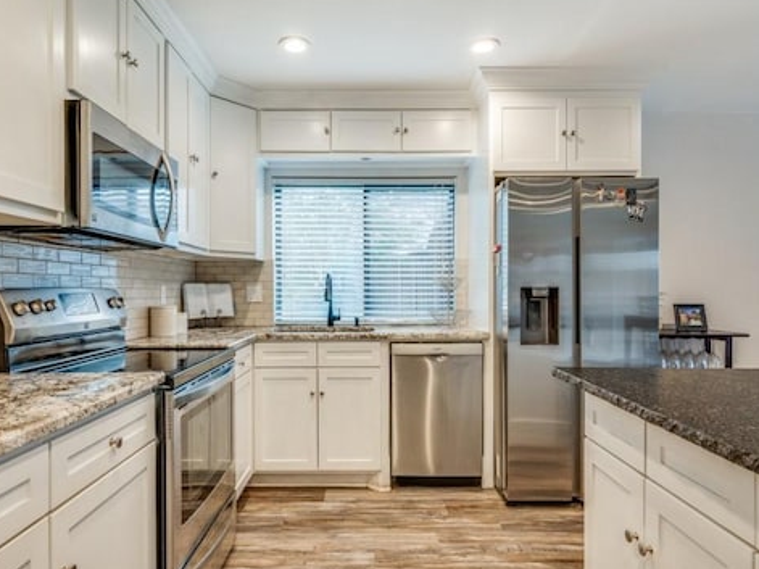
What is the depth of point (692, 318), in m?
3.373
